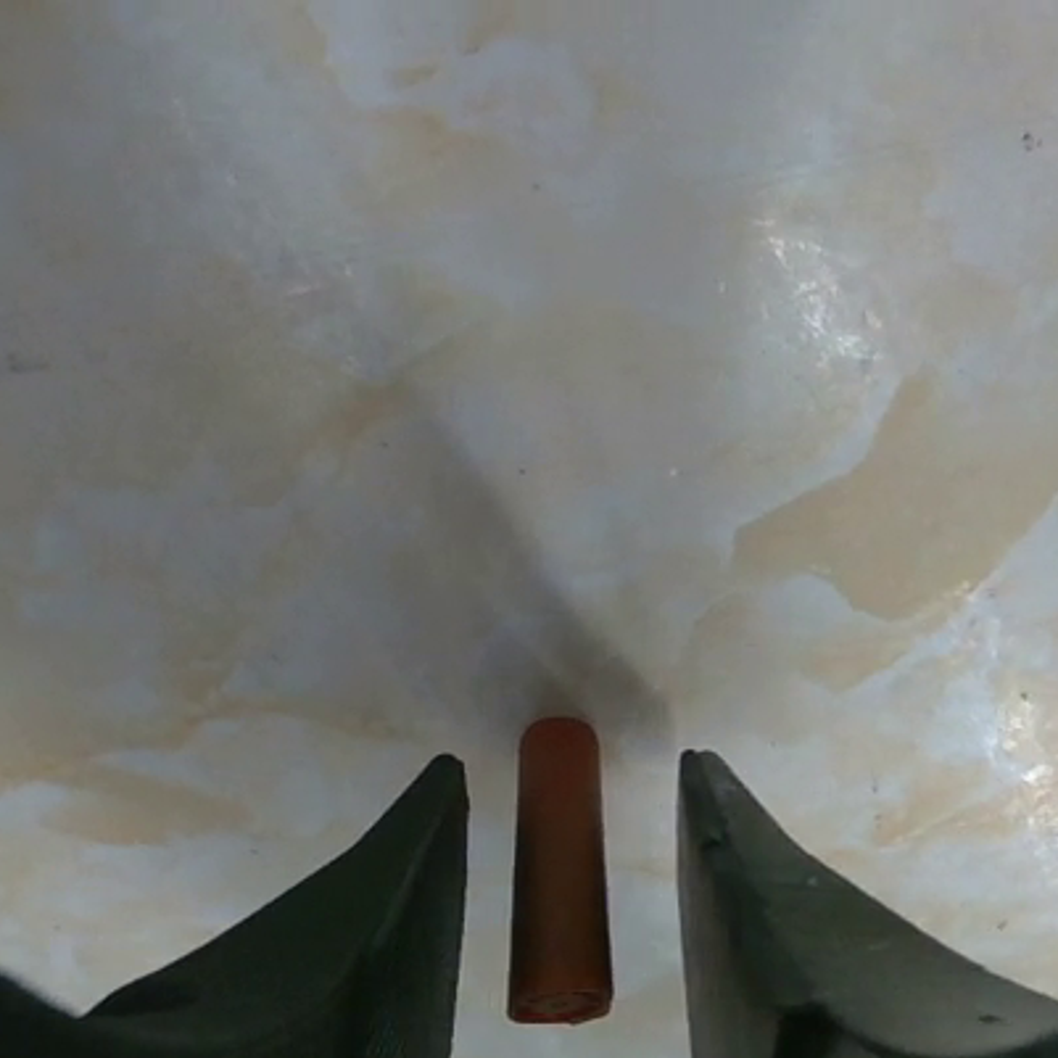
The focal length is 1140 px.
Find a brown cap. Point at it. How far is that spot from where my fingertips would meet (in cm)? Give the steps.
Where the fingertips would meet: pixel (575, 782), depth ≈ 14.9 cm
Brown cap: pixel (560, 922), depth ≈ 12.7 cm
Ahead = object depth - fingertip depth = 12.7 - 14.9 = -2.2 cm
Right of the fingertips ≈ -0.2 cm
Down from the fingertips ≈ 1.3 cm
Distance = √(ahead² + right² + down²) = √((-2.2)² + (-0.2)² + 1.3²) = 2.6 cm
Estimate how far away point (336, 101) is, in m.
0.106
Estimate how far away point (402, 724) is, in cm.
15.4
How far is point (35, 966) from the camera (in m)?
0.185
